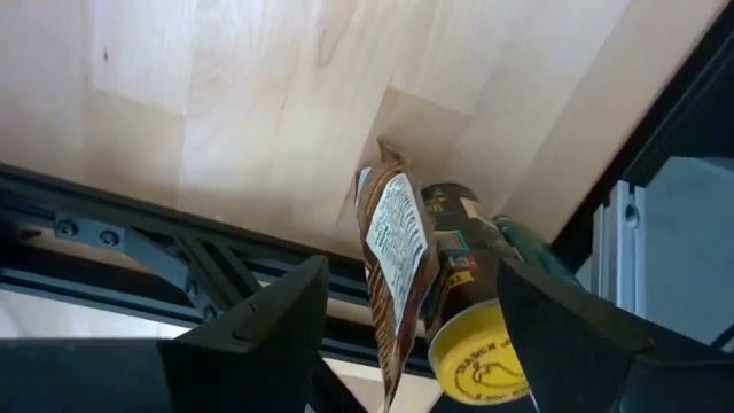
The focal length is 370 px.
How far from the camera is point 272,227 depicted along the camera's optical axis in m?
0.228

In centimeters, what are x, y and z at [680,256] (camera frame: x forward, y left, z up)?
(25.6, -21.6, -3.2)

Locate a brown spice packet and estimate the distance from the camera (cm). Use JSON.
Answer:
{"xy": [395, 258], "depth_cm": 14.9}

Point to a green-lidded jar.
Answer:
(530, 255)

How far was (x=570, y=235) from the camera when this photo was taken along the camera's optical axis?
0.783 ft

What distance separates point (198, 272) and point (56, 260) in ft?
0.345

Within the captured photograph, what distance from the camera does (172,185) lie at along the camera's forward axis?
0.210m

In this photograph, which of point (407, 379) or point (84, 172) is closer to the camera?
point (84, 172)

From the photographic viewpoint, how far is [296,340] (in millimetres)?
77

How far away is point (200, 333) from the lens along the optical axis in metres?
0.063

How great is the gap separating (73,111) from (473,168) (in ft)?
0.699

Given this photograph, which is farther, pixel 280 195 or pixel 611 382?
pixel 280 195

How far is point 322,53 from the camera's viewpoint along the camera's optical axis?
17.8 cm

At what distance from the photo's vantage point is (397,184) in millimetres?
158

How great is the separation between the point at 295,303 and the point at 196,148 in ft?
0.511

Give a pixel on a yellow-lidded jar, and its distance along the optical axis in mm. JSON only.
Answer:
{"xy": [473, 356], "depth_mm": 129}

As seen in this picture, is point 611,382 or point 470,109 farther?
point 470,109

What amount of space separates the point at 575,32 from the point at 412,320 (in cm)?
15.9

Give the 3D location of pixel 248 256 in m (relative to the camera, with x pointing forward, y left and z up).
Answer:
(0.211, 0.069, -0.026)

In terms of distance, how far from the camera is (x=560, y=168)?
218 mm
